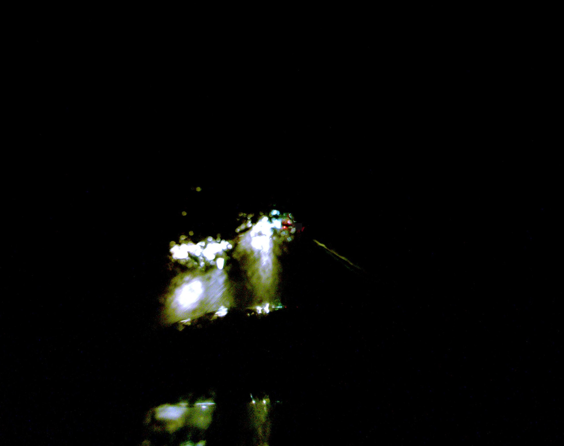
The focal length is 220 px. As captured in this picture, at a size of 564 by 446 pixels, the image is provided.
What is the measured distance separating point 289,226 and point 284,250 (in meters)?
15.5

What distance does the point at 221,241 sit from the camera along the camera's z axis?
30.3 ft

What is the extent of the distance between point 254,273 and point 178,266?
348cm

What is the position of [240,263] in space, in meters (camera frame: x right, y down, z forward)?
(-1.60, 1.52, 8.34)

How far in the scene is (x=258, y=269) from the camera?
7192 mm

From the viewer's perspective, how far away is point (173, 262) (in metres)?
8.93

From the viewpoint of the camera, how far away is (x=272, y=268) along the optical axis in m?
7.33

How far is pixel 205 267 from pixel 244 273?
3.01m

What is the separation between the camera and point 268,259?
29.7ft

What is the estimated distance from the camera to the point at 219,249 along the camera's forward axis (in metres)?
9.22

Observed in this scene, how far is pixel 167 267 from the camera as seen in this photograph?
314 inches

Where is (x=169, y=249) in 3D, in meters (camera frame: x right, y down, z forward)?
(-6.20, 1.44, 11.94)

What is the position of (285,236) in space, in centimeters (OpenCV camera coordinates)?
(47, 170, 2710)

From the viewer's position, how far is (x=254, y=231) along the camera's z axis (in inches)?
1182

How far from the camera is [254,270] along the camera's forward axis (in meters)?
7.04

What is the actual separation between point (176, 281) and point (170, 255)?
543 centimetres

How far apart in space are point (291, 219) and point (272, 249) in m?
15.0

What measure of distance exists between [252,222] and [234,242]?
31.2 meters
